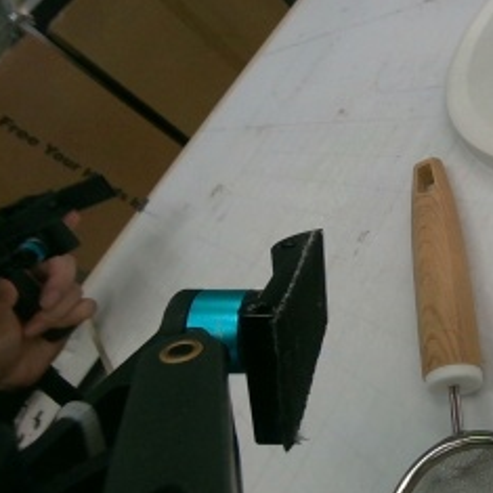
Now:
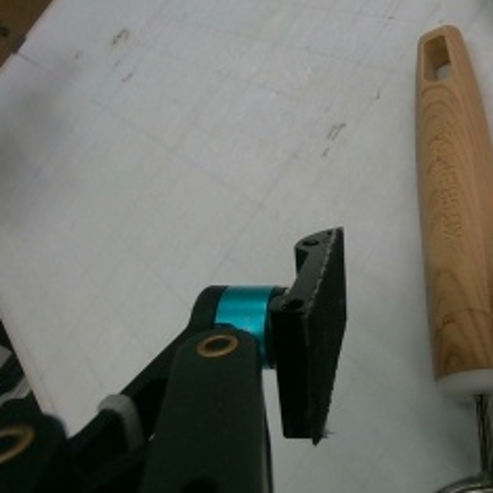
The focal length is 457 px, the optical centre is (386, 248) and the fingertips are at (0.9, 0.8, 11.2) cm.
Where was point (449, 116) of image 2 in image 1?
[432, 213]
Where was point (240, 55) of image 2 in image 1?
[299, 193]
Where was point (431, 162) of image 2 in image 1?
[420, 243]
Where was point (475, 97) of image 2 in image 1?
[449, 200]
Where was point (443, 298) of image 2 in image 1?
[427, 324]
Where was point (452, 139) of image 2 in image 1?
[433, 227]
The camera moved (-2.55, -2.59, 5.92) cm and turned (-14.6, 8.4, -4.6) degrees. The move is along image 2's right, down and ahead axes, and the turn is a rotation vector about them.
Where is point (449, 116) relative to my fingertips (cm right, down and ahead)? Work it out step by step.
Same point in image 1: (432, 213)
Lens distortion: small
With the camera's turn undone = (432, 213) rotated by (14.6, -8.4, 4.6) degrees = (373, 93)
Parallax in x = 373 - 449 = -76 px
Pixels from centre = 373 - 386 = -13 px
Depth = (focal length * move right - pixels from centre * move ahead) / parallax = (457 * (-2.55) - (-13) * 5.92) / (-76) = (-1165.35 - (-76.96)) / (-76) = -1088.39 / (-76) = 14.3 cm
Right of the camera = (x - centre x) * depth / focal length = (449 - 386) * 14.3 / 457 = 2.0 cm
Down from the camera = (y - centre y) * depth / focal length = (116 - 248) * 14.3 / 457 = -4.1 cm
Offset = (right, down, depth) - fingertips = (2.0, -4.1, 14.3) - (0.9, 0.8, 11.2) = (1.1, -4.9, 3.1) cm
Would the fingertips close on that exact spot? no
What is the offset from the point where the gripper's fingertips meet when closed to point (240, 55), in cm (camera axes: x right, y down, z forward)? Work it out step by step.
Same point in image 1: (299, 193)
Lens distortion: small, but the shift is too small to rely on once the turn is undone
Depth ~ 22.7 cm
Right of the camera = (x - centre x) * depth / focal length = (240 - 386) * 22.7 / 457 = -7.3 cm
Down from the camera = (y - centre y) * depth / focal length = (55 - 248) * 22.7 / 457 = -9.6 cm
Offset = (right, down, depth) - fingertips = (-7.3, -9.6, 22.7) - (0.9, 0.8, 11.2) = (-8.2, -10.4, 11.5) cm
Would the fingertips close on that exact spot? no
